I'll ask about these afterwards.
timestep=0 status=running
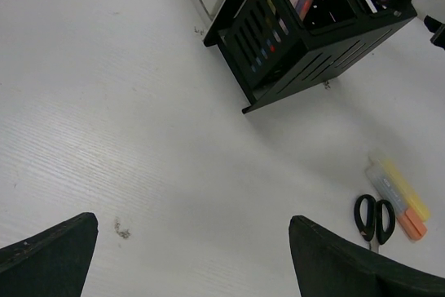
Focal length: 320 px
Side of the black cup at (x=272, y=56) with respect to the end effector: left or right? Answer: right
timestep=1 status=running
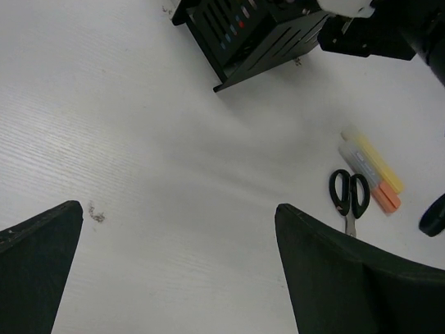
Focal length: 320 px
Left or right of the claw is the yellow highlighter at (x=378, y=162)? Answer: right
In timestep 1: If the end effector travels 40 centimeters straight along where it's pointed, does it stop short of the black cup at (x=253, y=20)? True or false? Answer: false
